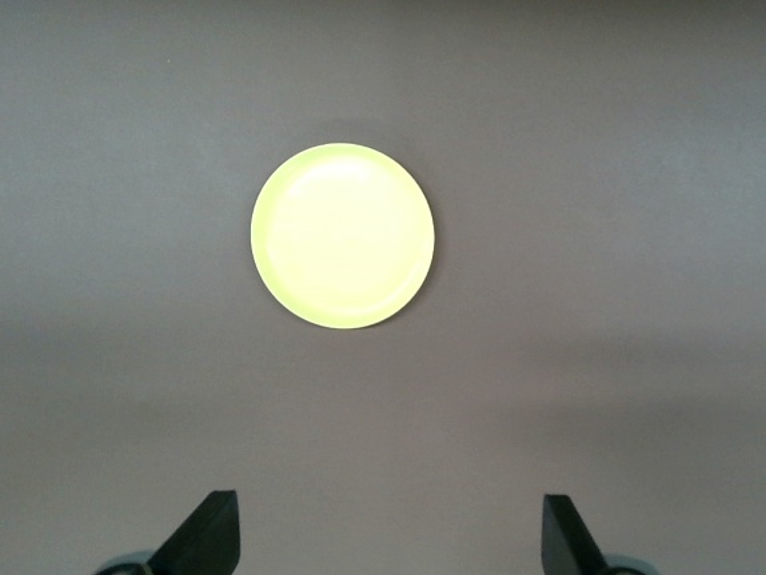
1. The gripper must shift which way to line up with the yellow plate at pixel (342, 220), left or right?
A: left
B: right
A
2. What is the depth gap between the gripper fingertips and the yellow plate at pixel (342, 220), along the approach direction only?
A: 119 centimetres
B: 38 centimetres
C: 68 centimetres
B
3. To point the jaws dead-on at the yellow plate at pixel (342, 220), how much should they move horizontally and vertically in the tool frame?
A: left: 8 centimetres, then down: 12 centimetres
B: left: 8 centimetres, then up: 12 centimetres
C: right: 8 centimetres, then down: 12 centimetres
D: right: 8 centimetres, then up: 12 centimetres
B
